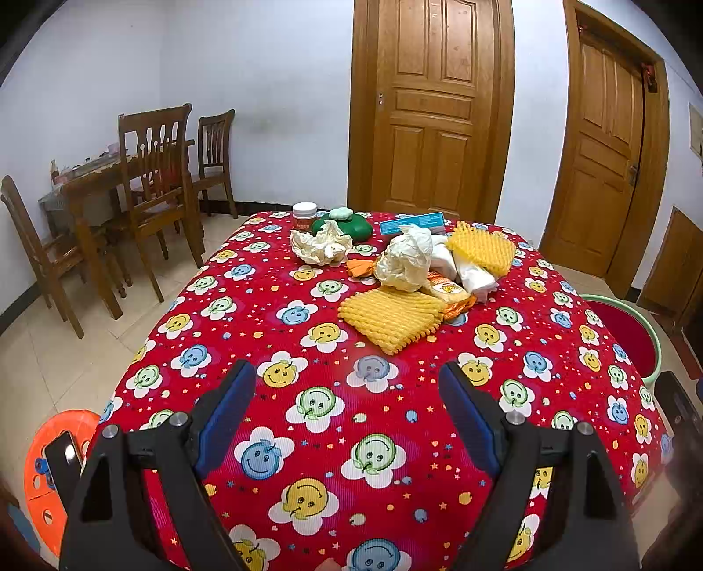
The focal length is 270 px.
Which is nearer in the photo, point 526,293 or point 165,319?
point 165,319

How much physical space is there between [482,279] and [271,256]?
0.886 ft

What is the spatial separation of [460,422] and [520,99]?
1.728 m

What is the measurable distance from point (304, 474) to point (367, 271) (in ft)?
0.763

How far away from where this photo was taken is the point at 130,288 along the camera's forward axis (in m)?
1.232

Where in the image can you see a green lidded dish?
[347, 224]

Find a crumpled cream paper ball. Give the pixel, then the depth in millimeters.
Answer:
(407, 262), 245 millimeters

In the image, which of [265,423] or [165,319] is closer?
[265,423]

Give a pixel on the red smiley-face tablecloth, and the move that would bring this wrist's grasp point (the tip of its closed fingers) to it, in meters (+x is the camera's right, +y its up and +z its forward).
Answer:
[352,439], offset (0.003, -0.063, 0.028)

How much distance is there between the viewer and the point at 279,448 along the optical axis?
0.151 metres

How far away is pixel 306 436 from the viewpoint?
6.31 inches

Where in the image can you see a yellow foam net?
(391, 319)

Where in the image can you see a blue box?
[411,224]

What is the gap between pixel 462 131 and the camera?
4.638ft

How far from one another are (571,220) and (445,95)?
1.248 meters

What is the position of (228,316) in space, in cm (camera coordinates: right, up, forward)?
(-12.2, -2.6, 25.8)

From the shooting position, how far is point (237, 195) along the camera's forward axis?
2018 mm

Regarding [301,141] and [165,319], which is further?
[301,141]

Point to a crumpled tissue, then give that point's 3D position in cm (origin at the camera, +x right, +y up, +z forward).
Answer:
[321,244], at (-3.3, 5.6, 32.5)

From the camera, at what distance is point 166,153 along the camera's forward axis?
3.014 feet

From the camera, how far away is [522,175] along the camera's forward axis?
1.250 m

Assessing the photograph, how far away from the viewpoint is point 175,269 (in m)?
1.414

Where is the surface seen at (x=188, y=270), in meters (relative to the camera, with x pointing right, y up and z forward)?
(-0.939, 0.117, 1.393)
